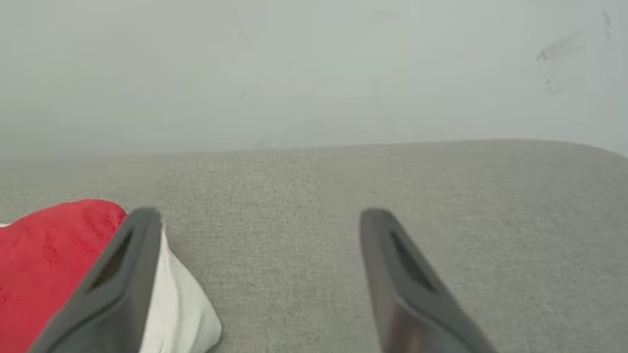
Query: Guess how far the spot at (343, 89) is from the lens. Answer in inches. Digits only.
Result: 24.4
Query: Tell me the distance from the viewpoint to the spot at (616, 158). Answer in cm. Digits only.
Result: 47.1
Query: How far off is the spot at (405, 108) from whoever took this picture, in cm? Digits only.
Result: 64.4
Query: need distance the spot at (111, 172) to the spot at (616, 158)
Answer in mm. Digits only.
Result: 438
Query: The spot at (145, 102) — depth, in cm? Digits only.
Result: 60.0
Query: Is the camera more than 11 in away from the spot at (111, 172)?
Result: yes
